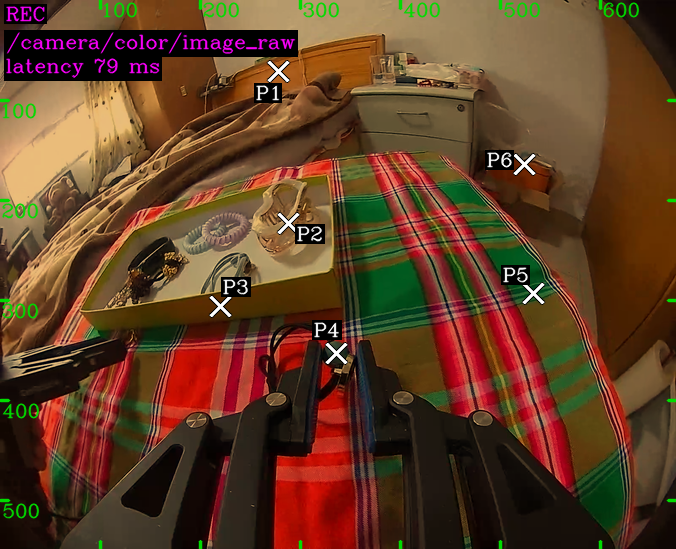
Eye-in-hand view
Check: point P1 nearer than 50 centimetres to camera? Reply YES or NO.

NO.

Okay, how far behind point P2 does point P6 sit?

52.5 centimetres.

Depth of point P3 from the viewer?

16.3 centimetres.

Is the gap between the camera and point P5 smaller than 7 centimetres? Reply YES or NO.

NO.

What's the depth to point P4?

11.6 centimetres.

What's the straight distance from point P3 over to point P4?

9.3 centimetres.

